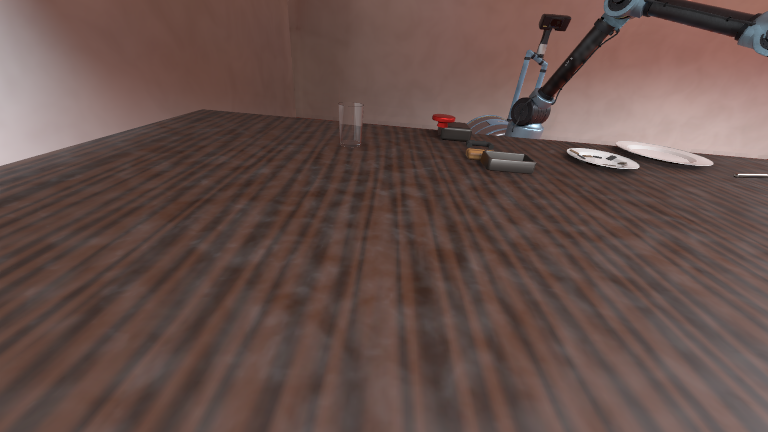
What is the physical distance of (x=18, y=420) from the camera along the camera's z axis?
8.47 inches

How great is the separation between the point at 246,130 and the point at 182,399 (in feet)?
2.900

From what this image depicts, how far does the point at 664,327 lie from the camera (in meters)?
0.343

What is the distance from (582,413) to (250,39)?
372.6cm

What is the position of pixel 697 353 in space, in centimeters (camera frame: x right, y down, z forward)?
(34.6, 15.2, 31.4)

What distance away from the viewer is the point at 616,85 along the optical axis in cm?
411.2

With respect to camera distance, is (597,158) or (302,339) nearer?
(302,339)

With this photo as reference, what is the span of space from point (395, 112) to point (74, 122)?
12.105 feet

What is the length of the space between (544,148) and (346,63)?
3.871 metres

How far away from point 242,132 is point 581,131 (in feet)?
16.789

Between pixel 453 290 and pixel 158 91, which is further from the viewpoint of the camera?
pixel 158 91

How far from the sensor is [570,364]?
0.953 feet

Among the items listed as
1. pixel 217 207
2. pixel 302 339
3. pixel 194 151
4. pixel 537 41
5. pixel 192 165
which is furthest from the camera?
pixel 537 41

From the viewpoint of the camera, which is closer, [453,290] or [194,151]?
[453,290]

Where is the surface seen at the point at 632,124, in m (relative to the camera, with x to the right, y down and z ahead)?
(3.812, -1.404, 4.362)

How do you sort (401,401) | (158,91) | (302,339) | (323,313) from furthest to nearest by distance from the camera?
(158,91)
(323,313)
(302,339)
(401,401)

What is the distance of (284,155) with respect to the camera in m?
0.765

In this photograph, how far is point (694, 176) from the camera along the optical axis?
0.879 m

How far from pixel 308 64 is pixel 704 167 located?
4.420 metres

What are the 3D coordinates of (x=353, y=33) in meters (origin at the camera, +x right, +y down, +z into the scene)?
(-0.426, -2.549, 3.971)

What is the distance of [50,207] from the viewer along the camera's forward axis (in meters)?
0.466

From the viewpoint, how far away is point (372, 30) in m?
3.941

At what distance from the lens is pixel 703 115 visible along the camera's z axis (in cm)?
424.6
